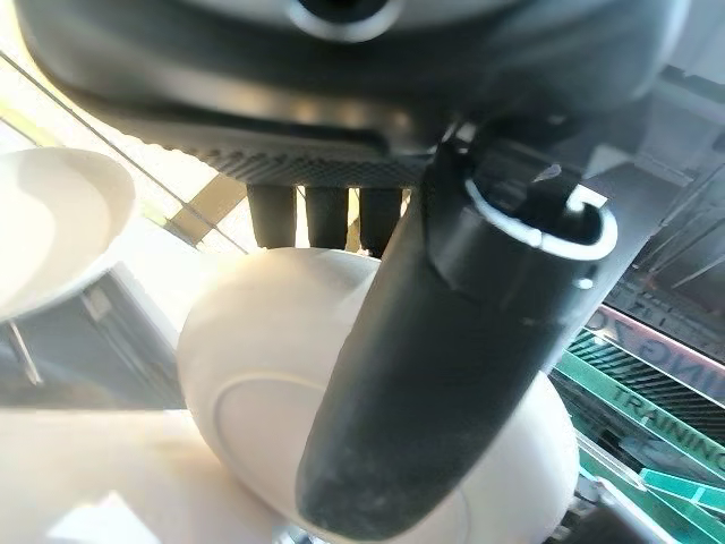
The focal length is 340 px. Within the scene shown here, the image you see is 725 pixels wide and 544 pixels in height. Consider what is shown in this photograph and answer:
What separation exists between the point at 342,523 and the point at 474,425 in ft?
0.16

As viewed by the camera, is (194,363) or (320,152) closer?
(320,152)

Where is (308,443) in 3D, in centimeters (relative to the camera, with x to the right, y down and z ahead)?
(-1.9, 4.1, 9.1)

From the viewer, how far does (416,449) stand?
6.9cm

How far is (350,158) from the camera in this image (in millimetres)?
63

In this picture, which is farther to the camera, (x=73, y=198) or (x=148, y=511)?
(x=73, y=198)

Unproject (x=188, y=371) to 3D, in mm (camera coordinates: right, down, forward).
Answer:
(-66, 29, 120)

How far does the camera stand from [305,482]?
0.295 ft

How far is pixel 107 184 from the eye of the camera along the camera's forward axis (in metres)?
0.32

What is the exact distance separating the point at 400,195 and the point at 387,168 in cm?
4.2

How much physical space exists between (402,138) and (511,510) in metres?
0.13

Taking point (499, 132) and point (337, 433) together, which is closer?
point (499, 132)

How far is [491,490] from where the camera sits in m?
0.12

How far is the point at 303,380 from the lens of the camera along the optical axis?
0.11 metres

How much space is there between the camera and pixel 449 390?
61mm

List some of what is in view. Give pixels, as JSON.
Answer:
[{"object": "plate", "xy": [255, 391]}]

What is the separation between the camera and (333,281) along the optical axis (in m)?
0.10

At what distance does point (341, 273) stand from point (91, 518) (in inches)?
5.03
